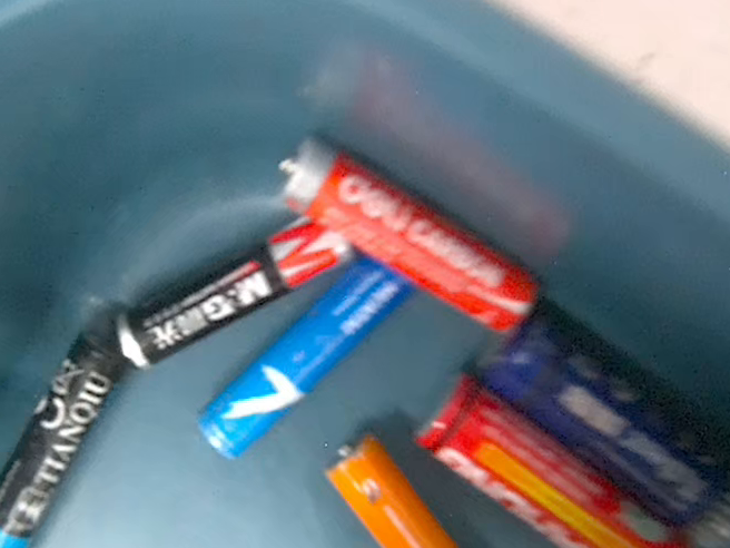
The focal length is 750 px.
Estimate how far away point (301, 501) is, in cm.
13.4
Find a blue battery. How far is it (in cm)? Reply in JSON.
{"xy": [367, 290], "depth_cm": 12.5}
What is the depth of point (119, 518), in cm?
13.6
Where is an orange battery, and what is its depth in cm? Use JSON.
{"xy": [367, 480], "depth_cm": 13.0}
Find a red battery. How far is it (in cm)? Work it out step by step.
Pixel: (486, 443)
Edges: (537, 531), (586, 464)
Span in the image = √((586 − 537)² + (531 − 464)²) = 83 px
True span ≈ 1.3 cm
Depth = focal length × true span ÷ span in the image = 750 × 1.3 ÷ 83 = 11.7 cm
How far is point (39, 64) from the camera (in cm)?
8.2
